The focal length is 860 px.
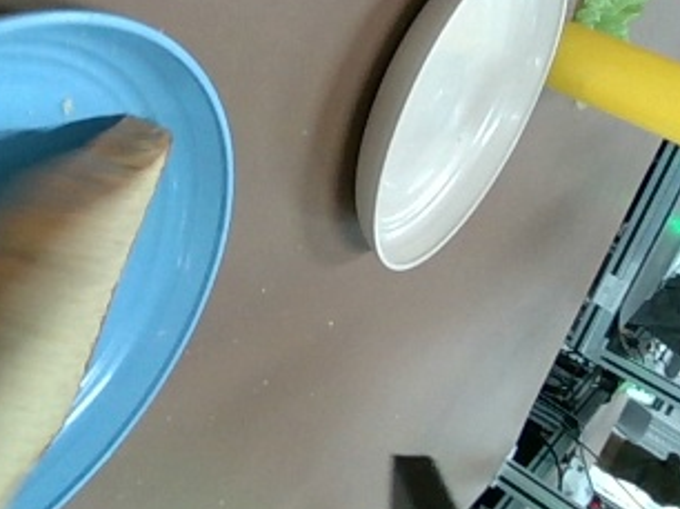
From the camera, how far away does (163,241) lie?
1.026ft

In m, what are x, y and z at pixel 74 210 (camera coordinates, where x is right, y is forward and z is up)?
(-0.069, 0.218, 0.011)

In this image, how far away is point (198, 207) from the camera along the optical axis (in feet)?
1.01

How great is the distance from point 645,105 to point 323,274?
0.22m

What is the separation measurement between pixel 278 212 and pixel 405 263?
0.11 meters

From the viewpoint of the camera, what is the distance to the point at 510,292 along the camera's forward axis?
32.46 inches

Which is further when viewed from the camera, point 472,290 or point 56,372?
point 472,290

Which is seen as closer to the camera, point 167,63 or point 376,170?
point 167,63

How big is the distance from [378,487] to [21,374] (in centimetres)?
61.3

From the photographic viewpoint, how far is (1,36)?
0.20 m

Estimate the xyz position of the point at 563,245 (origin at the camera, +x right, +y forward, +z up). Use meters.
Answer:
(0.223, 0.915, 0.012)

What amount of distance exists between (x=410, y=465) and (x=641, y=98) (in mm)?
430

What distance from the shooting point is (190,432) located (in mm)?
435

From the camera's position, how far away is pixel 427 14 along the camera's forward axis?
38.8cm

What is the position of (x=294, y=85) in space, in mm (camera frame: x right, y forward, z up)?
(-19, 355, 70)

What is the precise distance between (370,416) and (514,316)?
0.28 meters

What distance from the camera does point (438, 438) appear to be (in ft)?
2.87

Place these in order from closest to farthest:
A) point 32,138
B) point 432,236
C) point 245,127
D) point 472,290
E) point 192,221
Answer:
1. point 32,138
2. point 192,221
3. point 245,127
4. point 432,236
5. point 472,290

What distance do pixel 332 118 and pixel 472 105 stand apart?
12.7 centimetres

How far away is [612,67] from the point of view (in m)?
0.53

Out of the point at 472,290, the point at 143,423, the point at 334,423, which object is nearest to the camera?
the point at 143,423

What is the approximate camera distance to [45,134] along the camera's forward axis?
0.24m

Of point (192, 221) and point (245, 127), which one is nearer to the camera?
point (192, 221)
